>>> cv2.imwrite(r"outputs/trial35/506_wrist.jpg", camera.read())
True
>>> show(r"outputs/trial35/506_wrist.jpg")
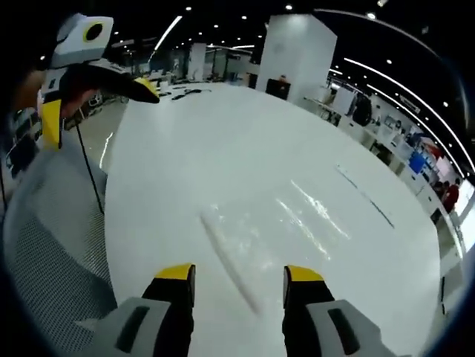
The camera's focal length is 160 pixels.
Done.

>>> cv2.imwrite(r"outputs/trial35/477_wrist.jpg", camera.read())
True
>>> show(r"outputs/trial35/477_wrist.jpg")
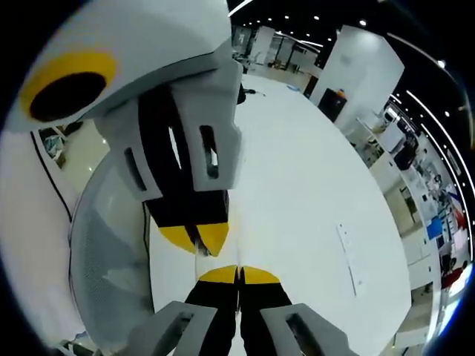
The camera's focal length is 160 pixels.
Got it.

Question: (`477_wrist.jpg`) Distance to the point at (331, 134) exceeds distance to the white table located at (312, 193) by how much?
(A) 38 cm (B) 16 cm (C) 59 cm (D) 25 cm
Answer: (A) 38 cm

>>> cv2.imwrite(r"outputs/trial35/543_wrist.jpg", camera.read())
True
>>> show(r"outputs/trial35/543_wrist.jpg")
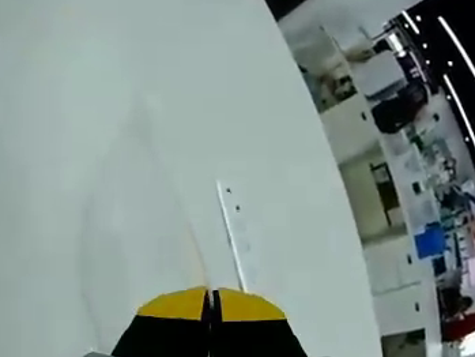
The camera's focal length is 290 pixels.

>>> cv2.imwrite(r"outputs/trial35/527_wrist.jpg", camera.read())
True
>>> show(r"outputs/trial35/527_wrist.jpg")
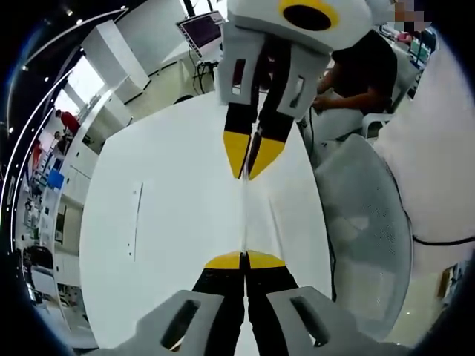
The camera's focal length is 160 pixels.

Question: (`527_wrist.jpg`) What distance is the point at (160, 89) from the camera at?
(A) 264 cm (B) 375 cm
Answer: (A) 264 cm

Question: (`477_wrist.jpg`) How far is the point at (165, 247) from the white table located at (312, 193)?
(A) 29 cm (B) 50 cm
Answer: (B) 50 cm

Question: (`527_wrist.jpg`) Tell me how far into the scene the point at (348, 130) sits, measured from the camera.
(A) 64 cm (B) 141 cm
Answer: (A) 64 cm

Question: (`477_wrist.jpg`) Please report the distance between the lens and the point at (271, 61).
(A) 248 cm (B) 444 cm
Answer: (B) 444 cm

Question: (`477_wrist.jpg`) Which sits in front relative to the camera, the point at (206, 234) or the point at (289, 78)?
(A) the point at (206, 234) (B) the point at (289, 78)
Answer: (A) the point at (206, 234)

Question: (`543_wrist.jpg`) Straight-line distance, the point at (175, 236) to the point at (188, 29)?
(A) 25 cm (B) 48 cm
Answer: (B) 48 cm

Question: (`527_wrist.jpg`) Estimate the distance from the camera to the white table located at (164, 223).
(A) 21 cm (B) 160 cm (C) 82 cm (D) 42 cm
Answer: (D) 42 cm

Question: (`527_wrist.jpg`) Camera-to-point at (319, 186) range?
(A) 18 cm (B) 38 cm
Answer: (B) 38 cm

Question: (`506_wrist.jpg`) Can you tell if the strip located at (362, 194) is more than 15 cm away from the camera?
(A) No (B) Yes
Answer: (B) Yes

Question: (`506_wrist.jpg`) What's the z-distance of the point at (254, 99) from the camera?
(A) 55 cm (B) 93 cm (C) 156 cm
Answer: (B) 93 cm

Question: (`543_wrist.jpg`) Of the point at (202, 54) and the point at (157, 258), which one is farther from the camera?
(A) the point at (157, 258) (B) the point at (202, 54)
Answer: (B) the point at (202, 54)

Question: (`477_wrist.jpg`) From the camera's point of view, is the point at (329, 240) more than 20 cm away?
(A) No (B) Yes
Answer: (B) Yes

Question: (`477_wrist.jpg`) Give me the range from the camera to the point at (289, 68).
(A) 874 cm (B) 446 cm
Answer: (B) 446 cm

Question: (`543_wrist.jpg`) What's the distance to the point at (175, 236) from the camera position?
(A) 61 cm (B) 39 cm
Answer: (B) 39 cm

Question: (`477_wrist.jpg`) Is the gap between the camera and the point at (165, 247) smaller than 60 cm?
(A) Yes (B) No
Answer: (A) Yes

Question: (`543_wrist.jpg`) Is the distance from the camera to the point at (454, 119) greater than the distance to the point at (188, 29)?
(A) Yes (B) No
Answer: (A) Yes

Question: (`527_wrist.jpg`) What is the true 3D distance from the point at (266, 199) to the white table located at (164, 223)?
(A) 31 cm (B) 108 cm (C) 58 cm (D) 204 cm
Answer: (A) 31 cm

